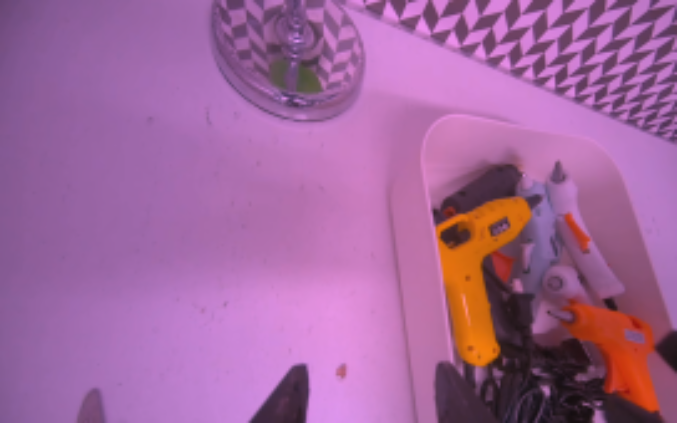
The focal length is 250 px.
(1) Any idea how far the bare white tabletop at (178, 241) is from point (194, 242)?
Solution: ~1.1 centimetres
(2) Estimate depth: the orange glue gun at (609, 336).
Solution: ~19.6 centimetres
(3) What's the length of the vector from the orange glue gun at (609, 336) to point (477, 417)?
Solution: ~24.6 centimetres
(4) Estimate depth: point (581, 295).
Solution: ~22.1 centimetres
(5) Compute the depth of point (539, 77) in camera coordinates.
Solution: ~42.1 centimetres
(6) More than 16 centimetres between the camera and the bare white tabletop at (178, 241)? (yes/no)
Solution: Yes
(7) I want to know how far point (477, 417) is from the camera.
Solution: ~5.8 centimetres
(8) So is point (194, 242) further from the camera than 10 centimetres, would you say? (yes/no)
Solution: Yes
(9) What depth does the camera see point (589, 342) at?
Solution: ~21.3 centimetres
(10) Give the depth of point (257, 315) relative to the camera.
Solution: ~19.4 centimetres
